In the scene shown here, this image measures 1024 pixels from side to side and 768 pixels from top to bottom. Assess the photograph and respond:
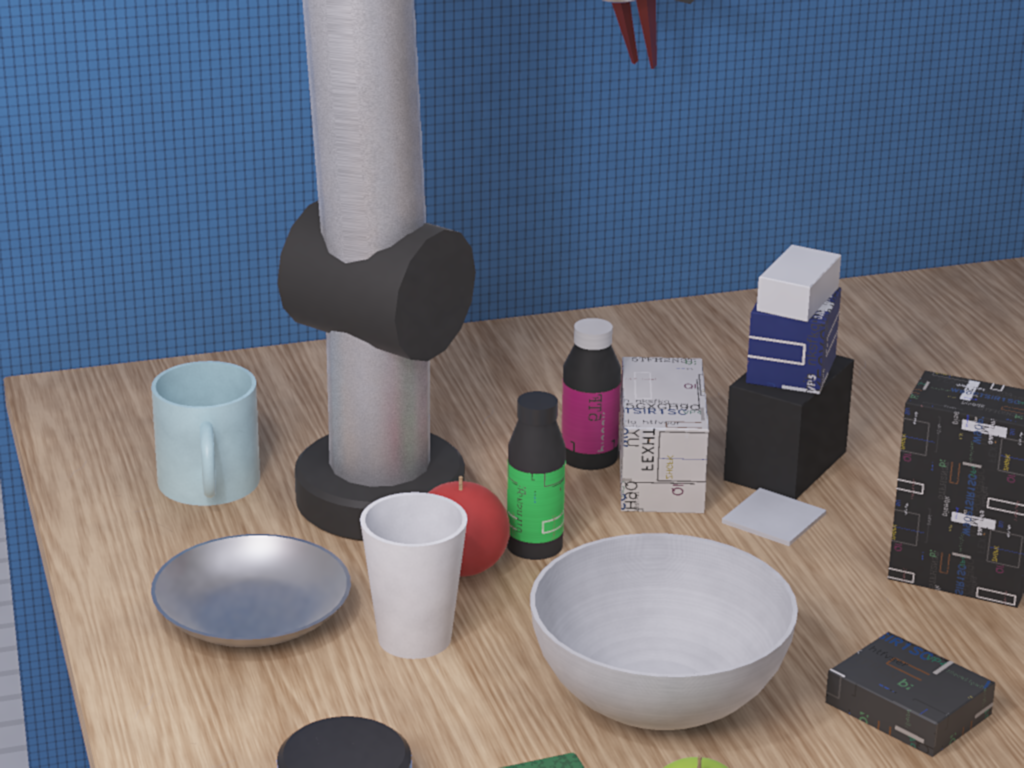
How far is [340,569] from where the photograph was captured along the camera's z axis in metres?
1.69

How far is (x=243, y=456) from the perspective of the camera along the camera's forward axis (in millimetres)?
1821

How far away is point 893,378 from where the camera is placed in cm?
203.4

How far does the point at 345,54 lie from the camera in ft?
5.30

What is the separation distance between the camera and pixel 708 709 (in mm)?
1516

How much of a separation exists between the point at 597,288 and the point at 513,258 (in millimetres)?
90

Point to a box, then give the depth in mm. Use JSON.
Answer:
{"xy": [798, 283], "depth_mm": 1782}

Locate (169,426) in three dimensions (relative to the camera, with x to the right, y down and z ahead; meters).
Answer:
(-0.263, 0.033, 1.801)

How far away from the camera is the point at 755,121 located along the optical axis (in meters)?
2.12

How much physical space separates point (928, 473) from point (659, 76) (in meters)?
0.54

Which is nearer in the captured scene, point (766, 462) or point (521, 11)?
point (766, 462)

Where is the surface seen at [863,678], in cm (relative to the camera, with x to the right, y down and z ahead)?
(23.6, 19.7, 157.5)

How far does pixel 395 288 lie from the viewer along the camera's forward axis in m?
1.68

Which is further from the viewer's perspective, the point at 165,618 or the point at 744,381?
the point at 744,381

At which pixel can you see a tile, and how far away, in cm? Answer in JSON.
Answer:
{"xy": [774, 516], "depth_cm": 181.2}

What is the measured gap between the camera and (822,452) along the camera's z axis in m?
1.86

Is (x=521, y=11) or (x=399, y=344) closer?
(x=399, y=344)

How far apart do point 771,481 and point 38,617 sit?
0.71 meters

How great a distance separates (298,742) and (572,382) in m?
0.47
